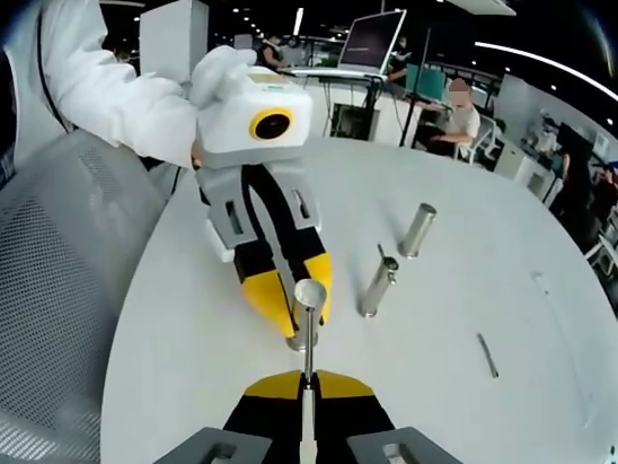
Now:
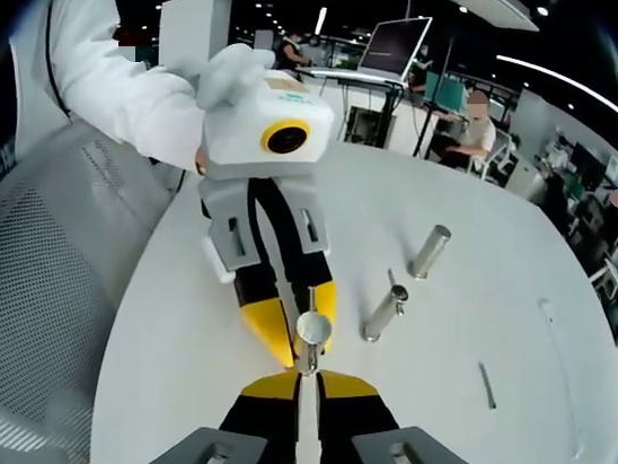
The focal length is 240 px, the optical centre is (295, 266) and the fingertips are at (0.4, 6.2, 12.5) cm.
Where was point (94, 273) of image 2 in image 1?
[96, 276]
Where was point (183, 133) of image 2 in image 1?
[178, 130]
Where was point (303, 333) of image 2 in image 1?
[301, 297]
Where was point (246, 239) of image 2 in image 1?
[243, 219]
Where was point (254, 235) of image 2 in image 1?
[250, 215]
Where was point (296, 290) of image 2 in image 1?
[292, 266]
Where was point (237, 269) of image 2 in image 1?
[236, 246]
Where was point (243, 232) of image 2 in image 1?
[239, 212]
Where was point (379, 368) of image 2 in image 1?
[378, 343]
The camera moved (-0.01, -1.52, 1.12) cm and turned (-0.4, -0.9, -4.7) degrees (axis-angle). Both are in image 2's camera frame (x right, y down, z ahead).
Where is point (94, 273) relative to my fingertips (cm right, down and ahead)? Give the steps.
Same point in image 1: (96, 276)
Lens distortion: too large to triangulate
Depth by eye ≈ 18.9 cm
Right of the camera ≈ -21.5 cm
Down from the camera ≈ 0.8 cm
Offset = (right, down, depth) − fingertips = (-21.5, 0.8, 18.9) − (0.4, 6.2, 12.5) = (-21.9, -5.4, 6.4) cm
Between the fingers? no
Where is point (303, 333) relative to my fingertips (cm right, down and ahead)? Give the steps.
Same point in image 1: (301, 297)
Lens distortion: small
With the camera's turn undone = (301, 297) rotated by (0.4, 0.9, 4.7) degrees = (302, 296)
Parallax in y = 296 − 333 = -37 px
Pixels from centre = 296 − 266 = 30 px
Depth = (focal length × move down − pixels from centre × move ahead) ÷ parallax = (240 × (-1.52) − 30 × 1.12) ÷ (-37) = (-364.8 − 33.6) ÷ (-37) = -398.4 ÷ (-37) = 10.8 cm
Right of the camera = (x − centre x) × depth ÷ focal length = (303 − 295) × 10.8 ÷ 240 = 0.4 cm
Down from the camera = (y − centre y) × depth ÷ focal length = (333 − 266) × 10.8 ÷ 240 = 3.0 cm
Offset = (right, down, depth) − fingertips = (0.4, 3.0, 10.8) − (0.4, 6.2, 12.5) = (0.0, -3.2, -1.7) cm
Between the fingers? no
